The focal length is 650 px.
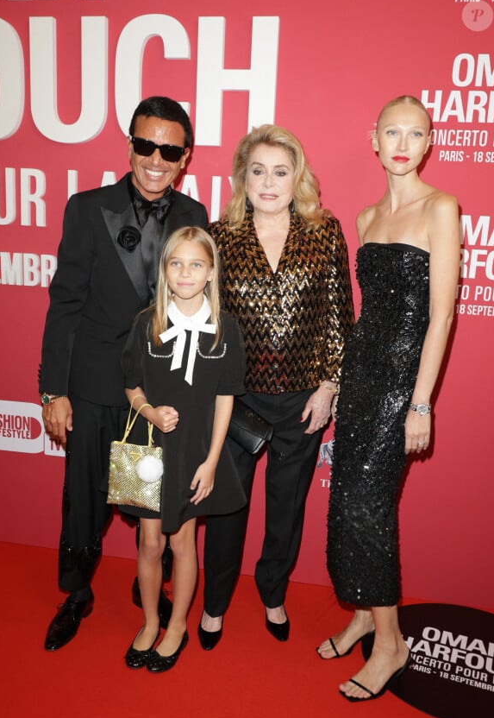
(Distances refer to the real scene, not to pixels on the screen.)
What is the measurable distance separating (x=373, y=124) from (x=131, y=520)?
7.96 ft

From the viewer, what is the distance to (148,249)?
8.73 feet

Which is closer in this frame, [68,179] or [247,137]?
[247,137]

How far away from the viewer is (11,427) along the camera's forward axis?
3.70 metres

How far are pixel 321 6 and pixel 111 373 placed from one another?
6.40 feet

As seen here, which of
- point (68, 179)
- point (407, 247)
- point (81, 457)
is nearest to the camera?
point (407, 247)

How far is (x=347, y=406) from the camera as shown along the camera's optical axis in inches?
104

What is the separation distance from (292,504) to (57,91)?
237 cm

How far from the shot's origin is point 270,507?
2.99 metres

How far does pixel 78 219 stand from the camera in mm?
2631

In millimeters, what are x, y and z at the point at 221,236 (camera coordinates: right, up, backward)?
(-109, 518, -2719)

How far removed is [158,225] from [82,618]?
6.22ft

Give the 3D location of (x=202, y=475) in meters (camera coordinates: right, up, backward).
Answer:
(-0.18, -0.46, -2.54)

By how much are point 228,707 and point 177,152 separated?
2.23 meters

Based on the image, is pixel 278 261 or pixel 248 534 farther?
pixel 248 534

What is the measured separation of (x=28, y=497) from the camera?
377 cm

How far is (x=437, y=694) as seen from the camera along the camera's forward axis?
8.89 feet

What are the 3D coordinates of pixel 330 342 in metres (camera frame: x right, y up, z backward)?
(0.36, 0.07, -2.79)

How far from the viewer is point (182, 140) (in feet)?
8.74

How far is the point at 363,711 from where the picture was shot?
2.59 meters

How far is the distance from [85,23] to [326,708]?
10.9 feet

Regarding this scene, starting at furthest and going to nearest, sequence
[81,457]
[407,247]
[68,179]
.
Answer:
1. [68,179]
2. [81,457]
3. [407,247]
